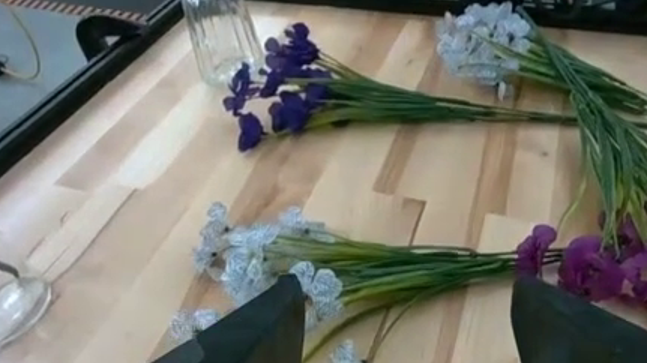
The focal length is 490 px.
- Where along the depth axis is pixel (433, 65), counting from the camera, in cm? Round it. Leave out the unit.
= 49
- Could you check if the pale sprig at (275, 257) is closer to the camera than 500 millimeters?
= yes
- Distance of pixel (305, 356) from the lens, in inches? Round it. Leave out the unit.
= 11
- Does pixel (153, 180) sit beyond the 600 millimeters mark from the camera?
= no
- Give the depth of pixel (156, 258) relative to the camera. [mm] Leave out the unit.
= 355
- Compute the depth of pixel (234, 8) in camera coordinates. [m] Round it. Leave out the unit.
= 0.46
